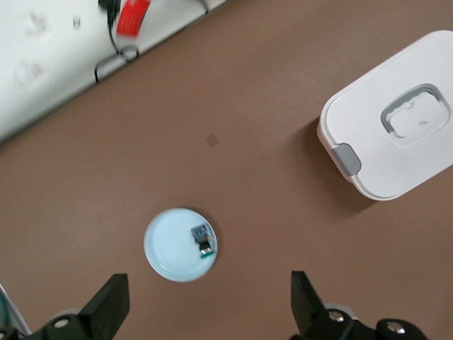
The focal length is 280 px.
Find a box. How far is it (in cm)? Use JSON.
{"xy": [396, 142], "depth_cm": 53.1}
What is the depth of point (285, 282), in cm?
69.6
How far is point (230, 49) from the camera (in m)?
0.70
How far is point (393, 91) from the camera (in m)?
0.52
